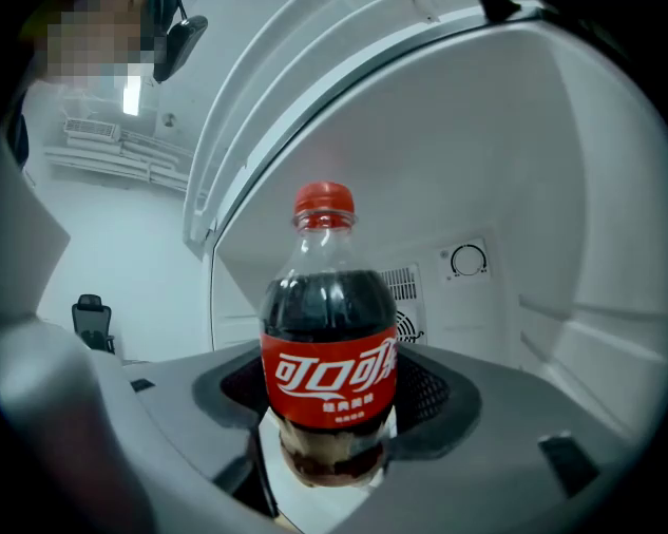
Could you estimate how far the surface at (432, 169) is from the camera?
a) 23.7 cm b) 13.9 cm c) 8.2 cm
c) 8.2 cm
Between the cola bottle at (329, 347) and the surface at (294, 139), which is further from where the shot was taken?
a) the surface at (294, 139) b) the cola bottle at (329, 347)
a) the surface at (294, 139)
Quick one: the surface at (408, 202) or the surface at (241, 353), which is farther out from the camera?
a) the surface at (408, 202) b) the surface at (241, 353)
a) the surface at (408, 202)
